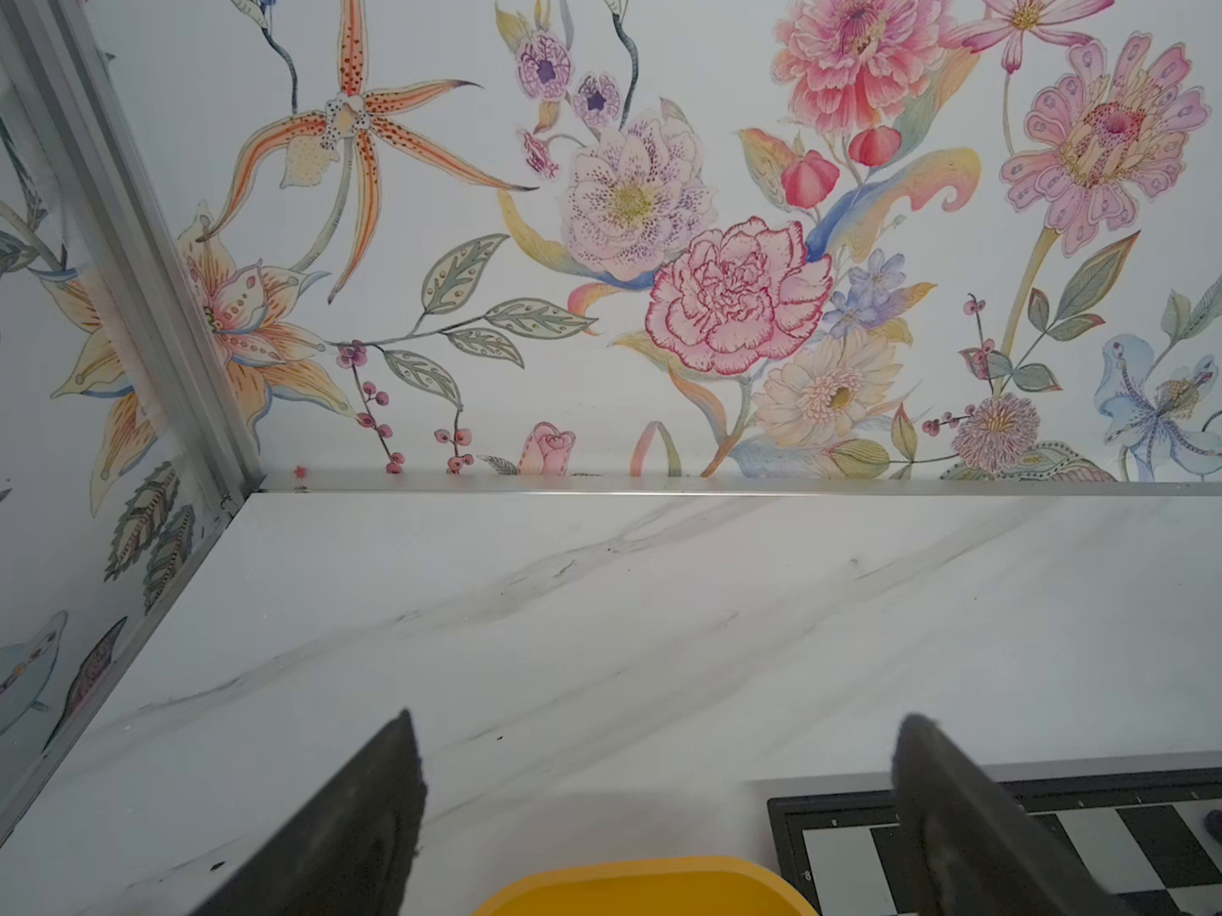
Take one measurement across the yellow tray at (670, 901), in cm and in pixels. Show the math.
True span: about 12.9 cm
Opposite edges: (486, 903), (807, 903)
Span in pixels = 807 - 486 = 321 px
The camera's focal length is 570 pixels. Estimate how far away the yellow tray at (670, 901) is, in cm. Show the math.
Depth = focal length * true span / span in pixels = 570 * 12.9 / 321 = 22.9 cm
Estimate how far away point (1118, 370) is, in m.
0.564
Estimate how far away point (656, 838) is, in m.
0.307
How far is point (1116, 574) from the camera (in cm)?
48.4
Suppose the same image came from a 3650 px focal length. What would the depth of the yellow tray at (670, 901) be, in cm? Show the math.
Depth = focal length * true span / span in pixels = 3650 * 12.9 / 321 = 146.7 cm
